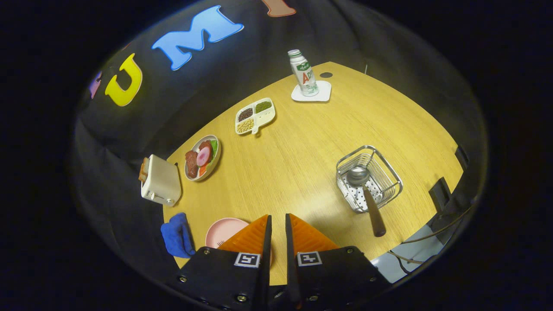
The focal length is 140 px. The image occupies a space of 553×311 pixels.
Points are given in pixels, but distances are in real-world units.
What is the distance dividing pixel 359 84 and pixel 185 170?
809 mm

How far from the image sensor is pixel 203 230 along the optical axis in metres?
0.341

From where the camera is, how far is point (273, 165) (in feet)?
1.204

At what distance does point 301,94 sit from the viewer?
0.486 metres

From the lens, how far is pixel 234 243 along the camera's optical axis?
83mm

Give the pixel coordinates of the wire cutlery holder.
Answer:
(386, 172)

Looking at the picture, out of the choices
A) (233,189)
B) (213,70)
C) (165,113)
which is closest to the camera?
(233,189)

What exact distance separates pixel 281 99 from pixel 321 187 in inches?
16.94

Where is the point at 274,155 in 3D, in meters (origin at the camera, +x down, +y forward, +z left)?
(-0.018, 0.385, 0.017)

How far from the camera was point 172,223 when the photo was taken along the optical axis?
13.28 inches

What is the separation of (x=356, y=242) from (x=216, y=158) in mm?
468

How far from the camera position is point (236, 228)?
29.9 cm

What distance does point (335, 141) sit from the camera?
33.7 centimetres

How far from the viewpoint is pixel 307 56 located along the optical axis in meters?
0.571

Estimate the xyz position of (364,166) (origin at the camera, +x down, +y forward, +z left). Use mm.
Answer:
(12, 261, -176)

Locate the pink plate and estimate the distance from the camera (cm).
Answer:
[220,231], 30.8 cm

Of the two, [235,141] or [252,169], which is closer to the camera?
[252,169]

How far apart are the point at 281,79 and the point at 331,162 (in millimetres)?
605
